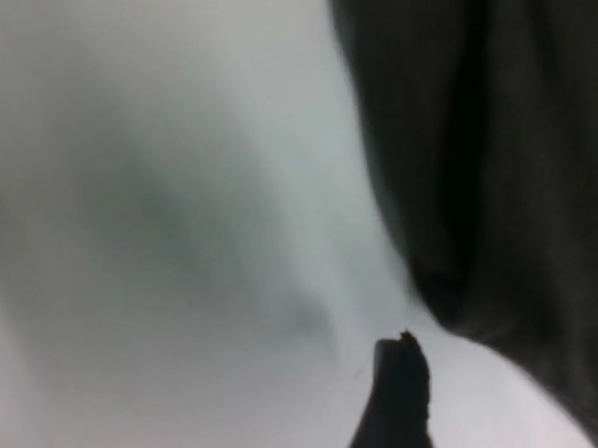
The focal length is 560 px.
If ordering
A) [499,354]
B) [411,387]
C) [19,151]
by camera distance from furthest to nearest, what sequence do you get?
[499,354], [19,151], [411,387]

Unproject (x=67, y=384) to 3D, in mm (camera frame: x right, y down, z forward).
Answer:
(-57, 40, 143)

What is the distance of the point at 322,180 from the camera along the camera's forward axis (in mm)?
148

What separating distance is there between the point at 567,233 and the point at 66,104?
0.138m

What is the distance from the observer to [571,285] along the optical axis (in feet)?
0.530

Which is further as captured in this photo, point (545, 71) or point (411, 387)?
point (545, 71)

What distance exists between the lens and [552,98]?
6.15 inches

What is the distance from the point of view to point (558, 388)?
0.164m

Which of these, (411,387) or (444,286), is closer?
(411,387)

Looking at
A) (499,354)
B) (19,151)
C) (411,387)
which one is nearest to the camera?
(411,387)

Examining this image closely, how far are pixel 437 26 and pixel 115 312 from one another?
0.112 meters

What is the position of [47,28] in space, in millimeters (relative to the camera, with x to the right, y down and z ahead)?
(-59, -46, 138)

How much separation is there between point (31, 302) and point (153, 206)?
3.7 centimetres

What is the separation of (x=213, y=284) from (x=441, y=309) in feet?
0.207

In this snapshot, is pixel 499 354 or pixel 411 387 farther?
pixel 499 354

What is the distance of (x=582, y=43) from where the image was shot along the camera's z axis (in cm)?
15.7

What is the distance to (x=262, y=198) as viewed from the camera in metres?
0.146

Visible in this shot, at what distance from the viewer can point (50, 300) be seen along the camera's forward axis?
14.1 cm

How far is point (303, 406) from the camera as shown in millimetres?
151

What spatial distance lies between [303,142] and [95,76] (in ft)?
0.172

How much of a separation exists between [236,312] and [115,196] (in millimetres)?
42

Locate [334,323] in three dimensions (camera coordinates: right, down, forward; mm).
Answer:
(9, 27, 150)

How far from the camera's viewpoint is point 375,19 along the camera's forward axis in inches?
5.83
